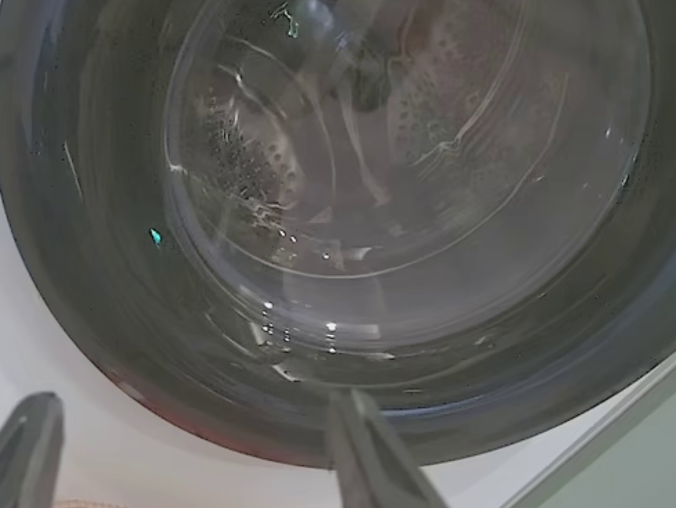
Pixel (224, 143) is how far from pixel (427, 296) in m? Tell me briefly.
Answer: It's about 0.20 m.
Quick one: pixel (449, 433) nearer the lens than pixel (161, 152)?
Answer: no
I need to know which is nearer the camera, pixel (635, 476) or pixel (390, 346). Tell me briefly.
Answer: That's pixel (390, 346).
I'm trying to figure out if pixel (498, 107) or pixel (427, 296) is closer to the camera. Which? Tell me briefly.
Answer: I'd say pixel (498, 107).
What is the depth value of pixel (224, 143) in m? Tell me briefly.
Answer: Maybe 0.46 m.
